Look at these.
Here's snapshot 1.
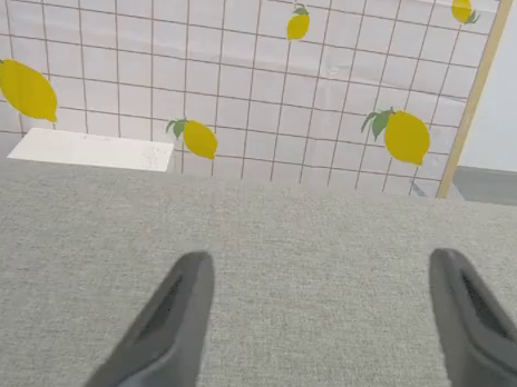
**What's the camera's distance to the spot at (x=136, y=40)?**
0.812 m, roughly.

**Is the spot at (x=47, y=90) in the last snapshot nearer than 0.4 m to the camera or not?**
no

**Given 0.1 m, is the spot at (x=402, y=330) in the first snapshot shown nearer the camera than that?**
no

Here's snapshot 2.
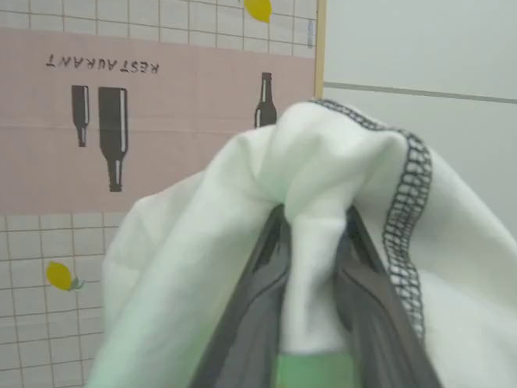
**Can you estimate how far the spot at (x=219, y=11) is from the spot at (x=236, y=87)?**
Approximately 0.134 m.

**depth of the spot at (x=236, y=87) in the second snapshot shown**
Roughly 0.710 m.

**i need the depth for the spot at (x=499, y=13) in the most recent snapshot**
Approximately 1.074 m.

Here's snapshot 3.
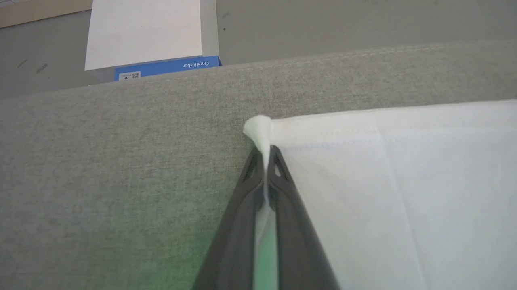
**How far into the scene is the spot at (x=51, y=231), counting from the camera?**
Depth: 0.087 m.

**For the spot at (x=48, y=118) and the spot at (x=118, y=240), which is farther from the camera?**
It's the spot at (x=48, y=118).

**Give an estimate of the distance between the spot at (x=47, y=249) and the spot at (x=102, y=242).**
I get 0.030 m.

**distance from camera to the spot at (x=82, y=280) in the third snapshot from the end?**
Maybe 0.261 m.

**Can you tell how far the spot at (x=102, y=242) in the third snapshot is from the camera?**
I'd say 0.084 m.

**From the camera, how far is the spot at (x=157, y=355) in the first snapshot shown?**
Approximately 0.084 m.

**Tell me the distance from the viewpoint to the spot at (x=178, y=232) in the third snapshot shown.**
I'd estimate 0.083 m.

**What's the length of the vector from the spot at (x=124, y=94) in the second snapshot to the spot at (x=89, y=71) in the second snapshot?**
Somewhere around 0.063 m.

